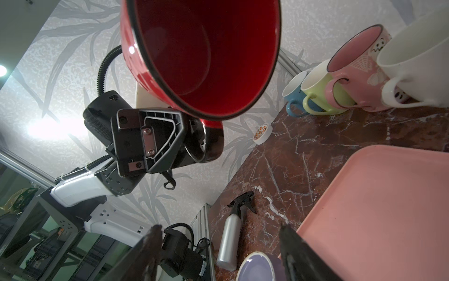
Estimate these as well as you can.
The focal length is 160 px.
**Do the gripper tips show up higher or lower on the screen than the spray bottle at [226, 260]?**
In the frame, the gripper tips appear higher than the spray bottle at [226, 260].

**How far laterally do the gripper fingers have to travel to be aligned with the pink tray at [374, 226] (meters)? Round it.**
Roughly 0.21 meters to the right.

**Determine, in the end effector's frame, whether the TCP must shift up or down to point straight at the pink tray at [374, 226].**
For pointing at the pink tray at [374, 226], the required vertical shift in the gripper's own frame is down.

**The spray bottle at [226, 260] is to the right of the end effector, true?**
yes

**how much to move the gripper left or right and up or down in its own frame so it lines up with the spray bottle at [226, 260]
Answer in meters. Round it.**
Go 0.02 meters to the right and 0.30 meters down.

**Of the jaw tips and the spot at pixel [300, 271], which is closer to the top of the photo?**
The jaw tips are closer to the top edge than the spot at pixel [300, 271].

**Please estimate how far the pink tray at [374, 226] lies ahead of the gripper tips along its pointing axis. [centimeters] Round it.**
7 centimeters along the approach axis.

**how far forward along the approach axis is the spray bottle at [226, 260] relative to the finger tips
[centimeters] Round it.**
The spray bottle at [226, 260] is 15 centimeters ahead.

